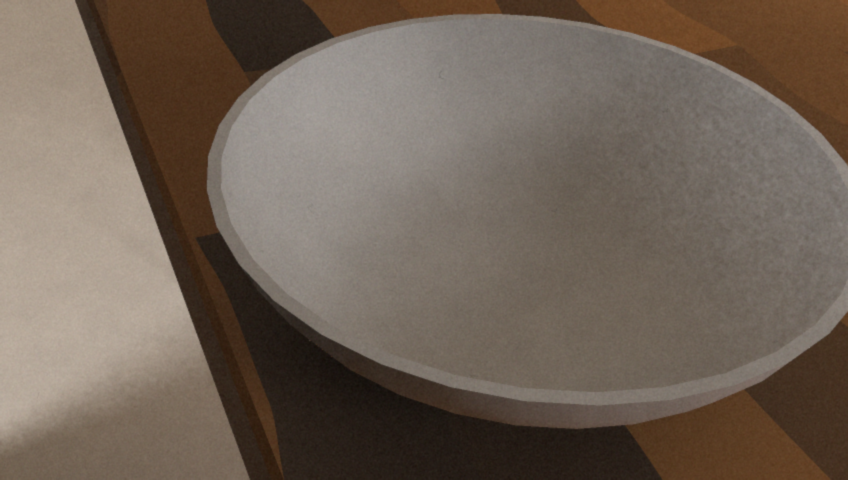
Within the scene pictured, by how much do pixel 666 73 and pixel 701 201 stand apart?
0.039 m

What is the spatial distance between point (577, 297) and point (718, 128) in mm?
64

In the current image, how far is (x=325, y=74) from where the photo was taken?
0.859 feet

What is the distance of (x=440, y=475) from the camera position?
0.666 ft

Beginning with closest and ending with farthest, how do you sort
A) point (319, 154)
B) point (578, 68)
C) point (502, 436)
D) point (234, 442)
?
point (502, 436), point (319, 154), point (578, 68), point (234, 442)

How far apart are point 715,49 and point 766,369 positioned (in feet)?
0.685

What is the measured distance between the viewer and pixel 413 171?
0.273m

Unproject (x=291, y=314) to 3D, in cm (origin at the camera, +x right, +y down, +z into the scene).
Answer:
(-2.5, 1.4, 18.2)

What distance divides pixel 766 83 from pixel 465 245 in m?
0.148

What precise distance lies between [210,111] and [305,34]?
0.196 ft

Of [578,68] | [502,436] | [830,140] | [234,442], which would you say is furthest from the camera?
[234,442]

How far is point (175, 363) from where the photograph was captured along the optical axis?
134.9cm

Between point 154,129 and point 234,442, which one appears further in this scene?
point 234,442

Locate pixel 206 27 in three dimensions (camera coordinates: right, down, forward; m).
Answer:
(-0.078, -0.076, 0.350)

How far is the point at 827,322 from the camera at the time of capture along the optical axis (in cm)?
18.7

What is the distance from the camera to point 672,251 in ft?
0.838

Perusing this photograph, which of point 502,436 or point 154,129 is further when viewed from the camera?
point 154,129

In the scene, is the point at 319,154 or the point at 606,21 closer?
the point at 319,154

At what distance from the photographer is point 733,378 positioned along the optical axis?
6.87 inches

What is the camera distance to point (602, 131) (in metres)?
0.279

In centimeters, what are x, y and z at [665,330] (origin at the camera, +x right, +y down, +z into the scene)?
(5.8, 2.2, 23.4)

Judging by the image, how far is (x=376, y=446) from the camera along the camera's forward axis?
0.208 metres

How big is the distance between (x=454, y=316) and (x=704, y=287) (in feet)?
0.205
